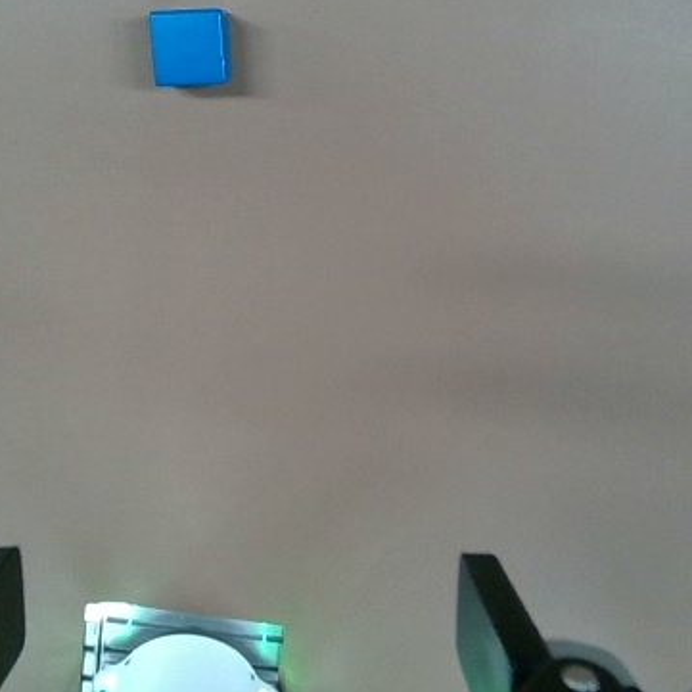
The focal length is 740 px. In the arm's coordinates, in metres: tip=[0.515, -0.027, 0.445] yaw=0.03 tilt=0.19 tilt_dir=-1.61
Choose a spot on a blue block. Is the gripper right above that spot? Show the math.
Blue block: pixel (188, 39)
Going straight down, the gripper lands at: (284, 203)
Offset right in the picture ~ -0.062 m
Offset up in the picture ~ 0.123 m
Picture right, in the arm's axes = (cos(yaw), sin(yaw)) = (cos(0.03), sin(0.03)) = (1.000, 0.030)
Picture up, in the arm's axes = (-sin(yaw), cos(yaw)) = (-0.030, 1.000)
Move = offset right * picture right + offset up * picture up = -0.062 * (1.000, 0.030) + 0.123 * (-0.030, 1.000) = (-0.066, 0.121) m
Target = tip + move = (0.515, -0.027) + (-0.066, 0.121) = (0.449, 0.094) m
Length of the move = sqrt((-0.066)**2 + 0.121**2) = 0.138 m
Lined up (within 0.02 m)? 0.138 >= 0.02, so no
